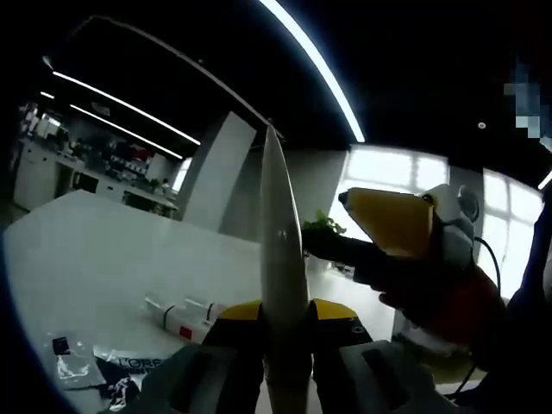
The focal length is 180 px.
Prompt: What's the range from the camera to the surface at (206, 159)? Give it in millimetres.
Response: 2556 millimeters

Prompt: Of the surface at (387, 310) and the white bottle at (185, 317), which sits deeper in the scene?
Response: the surface at (387, 310)

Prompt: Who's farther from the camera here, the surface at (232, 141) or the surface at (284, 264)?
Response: the surface at (232, 141)

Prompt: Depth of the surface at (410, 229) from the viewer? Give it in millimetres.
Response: 61 millimeters

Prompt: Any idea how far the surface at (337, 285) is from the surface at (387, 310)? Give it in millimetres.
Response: 287 millimeters

